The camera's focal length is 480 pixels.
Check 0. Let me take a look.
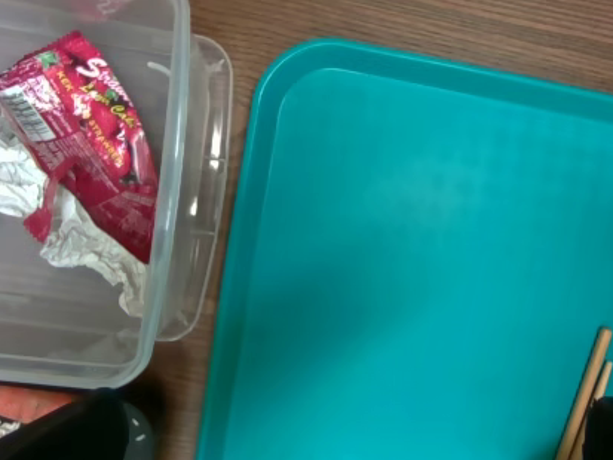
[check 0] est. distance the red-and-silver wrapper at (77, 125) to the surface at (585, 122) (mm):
318
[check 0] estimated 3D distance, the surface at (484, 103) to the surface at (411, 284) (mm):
129
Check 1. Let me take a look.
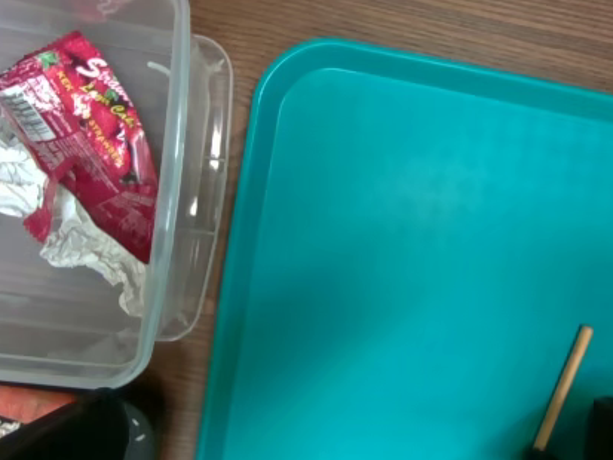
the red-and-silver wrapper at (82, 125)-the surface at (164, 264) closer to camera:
surface at (164, 264)
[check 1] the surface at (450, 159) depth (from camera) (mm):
311
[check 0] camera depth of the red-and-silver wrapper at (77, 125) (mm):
294
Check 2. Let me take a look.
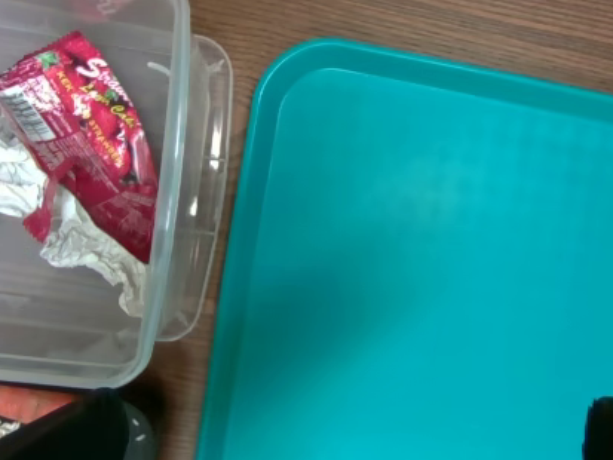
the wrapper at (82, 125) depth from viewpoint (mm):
295
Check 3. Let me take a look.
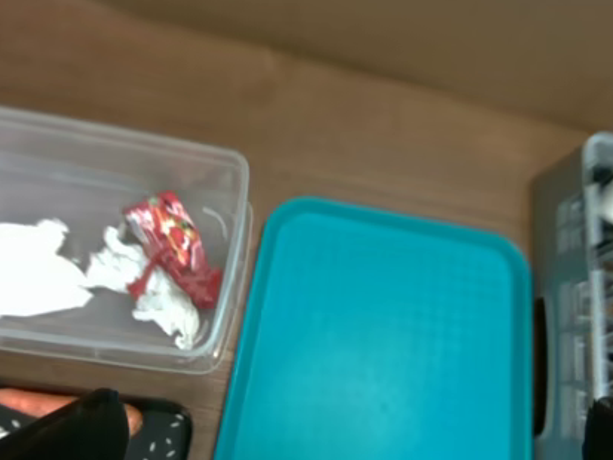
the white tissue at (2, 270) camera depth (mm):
462
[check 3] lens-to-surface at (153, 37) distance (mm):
613
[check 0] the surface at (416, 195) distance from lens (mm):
313
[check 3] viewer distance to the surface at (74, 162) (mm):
521
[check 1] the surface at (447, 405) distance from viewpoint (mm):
320
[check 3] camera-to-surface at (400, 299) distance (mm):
517
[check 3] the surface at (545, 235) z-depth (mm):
536
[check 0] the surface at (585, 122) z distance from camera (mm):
306
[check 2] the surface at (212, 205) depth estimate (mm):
316
